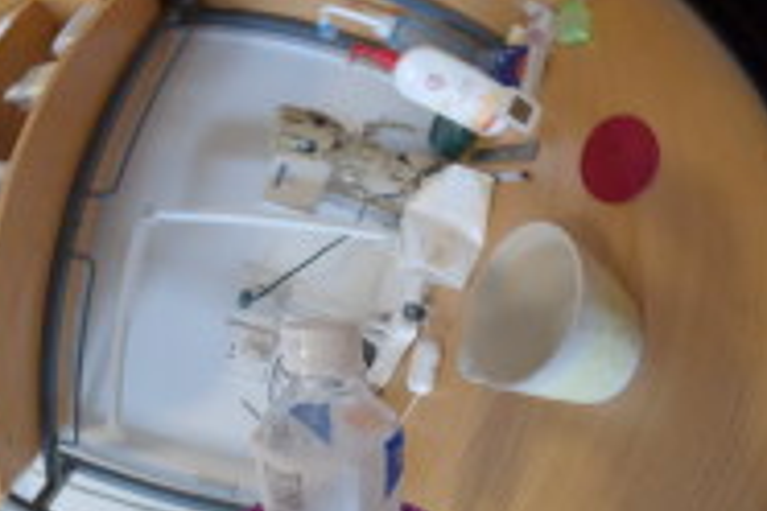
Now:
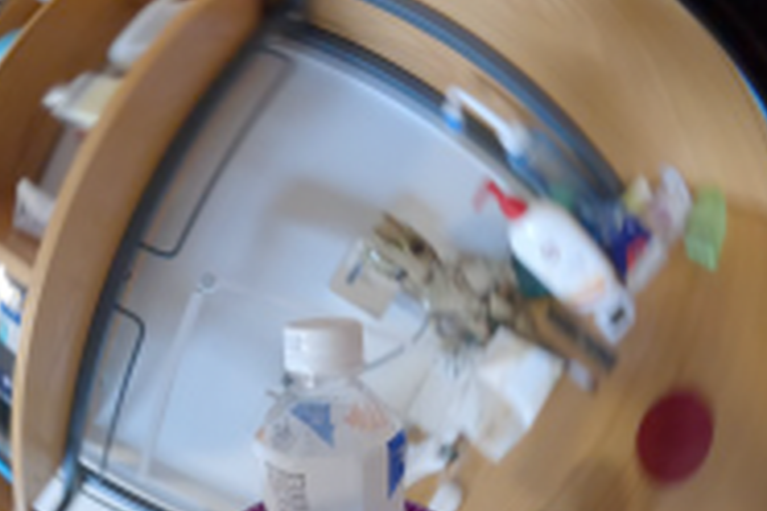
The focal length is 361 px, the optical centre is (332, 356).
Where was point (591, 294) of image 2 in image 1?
[491, 107]
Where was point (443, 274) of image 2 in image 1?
[350, 140]
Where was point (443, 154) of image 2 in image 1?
[340, 71]
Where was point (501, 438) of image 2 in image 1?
[454, 261]
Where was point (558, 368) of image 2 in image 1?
[488, 180]
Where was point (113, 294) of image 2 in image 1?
[65, 244]
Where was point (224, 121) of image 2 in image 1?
[144, 95]
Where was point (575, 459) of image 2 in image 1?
hidden
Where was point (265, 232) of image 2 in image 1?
[194, 170]
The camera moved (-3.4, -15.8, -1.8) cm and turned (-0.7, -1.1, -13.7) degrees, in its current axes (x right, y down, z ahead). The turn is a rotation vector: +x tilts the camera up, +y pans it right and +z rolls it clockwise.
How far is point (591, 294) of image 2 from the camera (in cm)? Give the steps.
Same point in image 1: (491, 107)
Lens distortion: too large to triangulate
Depth by eye ≈ 30.8 cm
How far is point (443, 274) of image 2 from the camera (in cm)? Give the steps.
Same point in image 1: (350, 140)
Lens distortion: too large to triangulate
Depth by eye ≈ 38.7 cm
